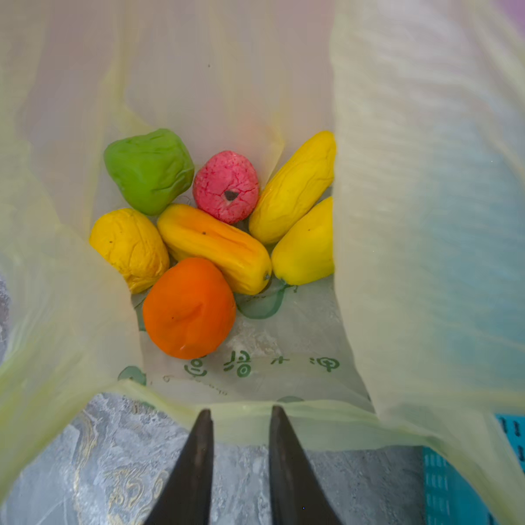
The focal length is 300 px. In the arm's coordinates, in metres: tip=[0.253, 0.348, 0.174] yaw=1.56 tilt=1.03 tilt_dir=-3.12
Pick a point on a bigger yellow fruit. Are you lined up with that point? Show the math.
Bigger yellow fruit: at (299, 183)
Going straight down, the gripper lands at: (245, 442)
Offset right in the image ~ 0.054 m
Offset up in the image ~ 0.192 m
Image right, in the arm's axes = (cos(yaw), sin(yaw)) = (cos(1.56), sin(1.56)) = (0.011, 1.000)
Image up, in the arm's axes = (-sin(yaw), cos(yaw)) = (-1.000, 0.011)
Move = offset right * image right + offset up * image up = 0.054 * (0.011, 1.000) + 0.192 * (-1.000, 0.011) = (-0.191, 0.056) m
Target = tip + move = (0.253, 0.348) + (-0.191, 0.056) = (0.062, 0.404) m
Length of the move = sqrt((-0.191)**2 + 0.056**2) = 0.199 m
Lined up (within 0.02 m)? 0.199 >= 0.02, so no
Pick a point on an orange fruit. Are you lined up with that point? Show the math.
Orange fruit: at (189, 303)
Going straight down, the gripper lands at: (245, 442)
Offset right in the image ~ -0.039 m
Offset up in the image ~ 0.080 m
Image right, in the arm's axes = (cos(yaw), sin(yaw)) = (cos(1.56), sin(1.56)) = (0.011, 1.000)
Image up, in the arm's axes = (-sin(yaw), cos(yaw)) = (-1.000, 0.011)
Move = offset right * image right + offset up * image up = -0.039 * (0.011, 1.000) + 0.080 * (-1.000, 0.011) = (-0.080, -0.038) m
Target = tip + move = (0.253, 0.348) + (-0.080, -0.038) = (0.173, 0.310) m
Length of the move = sqrt((-0.080)**2 + (-0.038)**2) = 0.089 m
Lined up (within 0.02 m)? 0.089 >= 0.02, so no
